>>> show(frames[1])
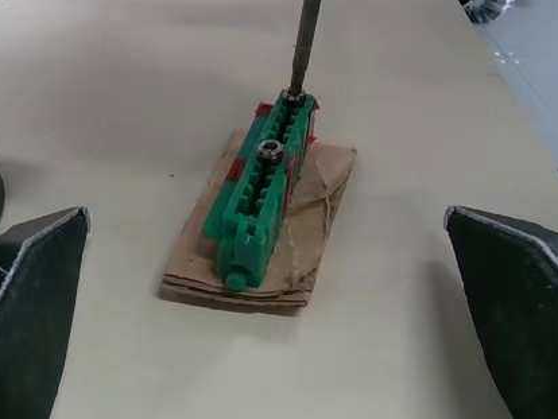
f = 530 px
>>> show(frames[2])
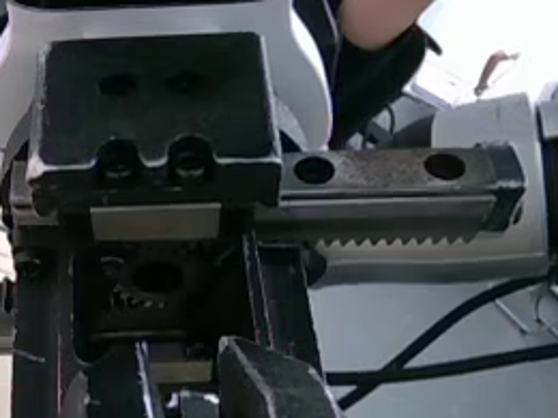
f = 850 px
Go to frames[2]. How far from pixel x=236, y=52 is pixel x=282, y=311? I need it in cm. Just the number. 4
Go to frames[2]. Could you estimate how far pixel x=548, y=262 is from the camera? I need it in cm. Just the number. 30
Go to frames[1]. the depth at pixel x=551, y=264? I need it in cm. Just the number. 8
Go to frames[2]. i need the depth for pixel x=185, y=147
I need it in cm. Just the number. 12
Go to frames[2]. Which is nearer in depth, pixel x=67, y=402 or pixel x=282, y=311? pixel x=67, y=402
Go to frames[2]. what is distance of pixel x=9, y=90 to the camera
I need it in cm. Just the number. 14
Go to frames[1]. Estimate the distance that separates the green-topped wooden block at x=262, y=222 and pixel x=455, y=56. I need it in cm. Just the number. 10
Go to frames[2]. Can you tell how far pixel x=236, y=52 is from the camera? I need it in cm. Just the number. 13
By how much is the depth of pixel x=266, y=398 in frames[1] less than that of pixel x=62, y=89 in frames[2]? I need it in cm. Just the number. 4
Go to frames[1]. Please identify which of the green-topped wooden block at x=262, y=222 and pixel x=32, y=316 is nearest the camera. pixel x=32, y=316
